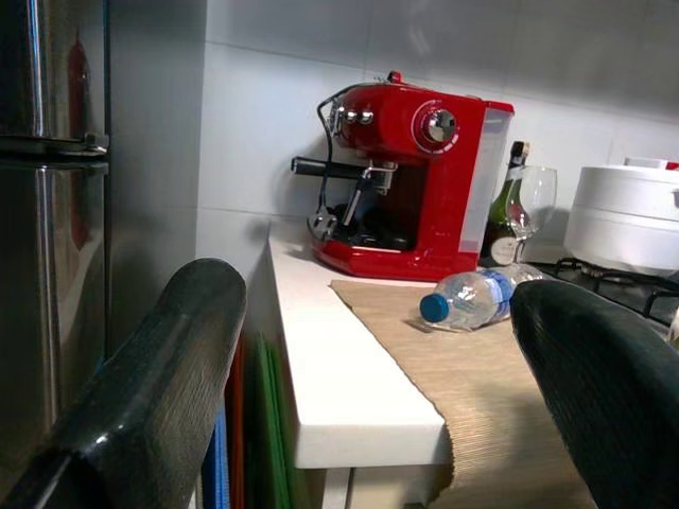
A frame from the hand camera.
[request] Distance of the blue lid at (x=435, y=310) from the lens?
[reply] Somewhere near 42.9 centimetres.
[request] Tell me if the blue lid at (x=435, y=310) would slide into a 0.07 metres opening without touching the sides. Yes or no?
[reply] yes
